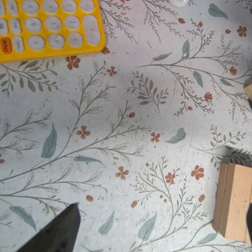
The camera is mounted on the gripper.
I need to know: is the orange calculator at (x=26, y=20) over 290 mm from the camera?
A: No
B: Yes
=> A
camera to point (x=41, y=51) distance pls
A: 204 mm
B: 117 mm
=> A
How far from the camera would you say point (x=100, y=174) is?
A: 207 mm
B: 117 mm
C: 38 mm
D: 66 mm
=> A
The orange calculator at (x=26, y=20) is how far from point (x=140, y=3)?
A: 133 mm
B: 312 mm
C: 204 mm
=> A
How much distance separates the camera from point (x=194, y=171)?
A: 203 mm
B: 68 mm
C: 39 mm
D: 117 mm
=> A
